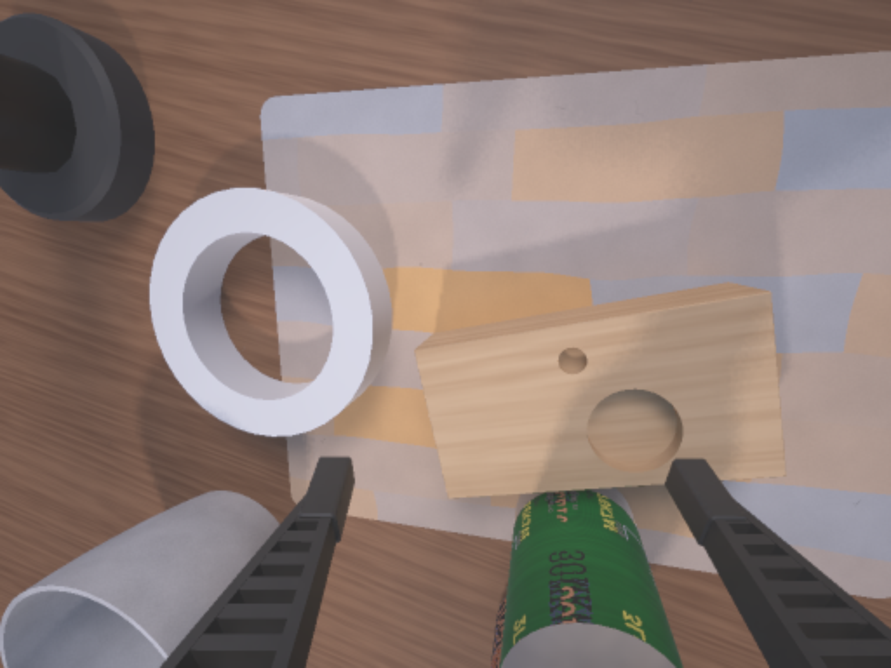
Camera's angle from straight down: 18°
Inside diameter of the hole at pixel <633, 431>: 0.032 m
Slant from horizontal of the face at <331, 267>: 0°
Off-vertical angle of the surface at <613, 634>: 1°
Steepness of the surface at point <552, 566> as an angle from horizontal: 90°
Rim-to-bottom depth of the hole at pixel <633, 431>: 0.007 m
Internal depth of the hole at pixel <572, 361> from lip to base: 0.005 m
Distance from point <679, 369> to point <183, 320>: 0.210 m
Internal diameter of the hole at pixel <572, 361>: 0.010 m
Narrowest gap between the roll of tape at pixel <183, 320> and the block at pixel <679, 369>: 0.021 m
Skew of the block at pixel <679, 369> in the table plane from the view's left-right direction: 12°
